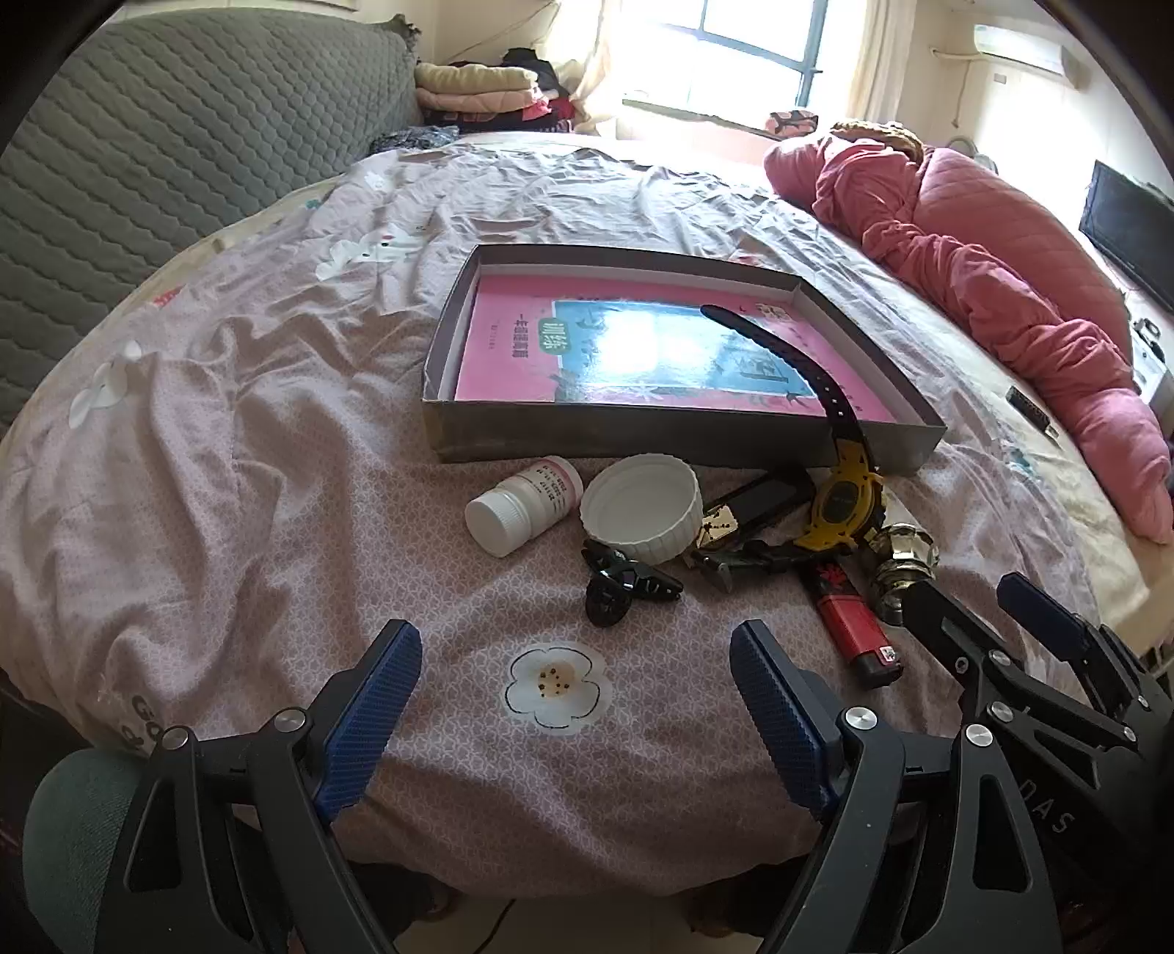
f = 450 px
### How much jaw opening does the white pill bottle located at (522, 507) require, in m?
0.026 metres

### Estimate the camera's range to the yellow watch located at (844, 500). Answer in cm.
19.6 centimetres

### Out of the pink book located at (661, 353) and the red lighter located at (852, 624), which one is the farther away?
the pink book

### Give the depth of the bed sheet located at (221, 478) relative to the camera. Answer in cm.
17.9 centimetres

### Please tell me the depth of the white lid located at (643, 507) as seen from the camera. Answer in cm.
18.1 centimetres

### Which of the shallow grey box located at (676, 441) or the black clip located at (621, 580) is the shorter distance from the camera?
the black clip

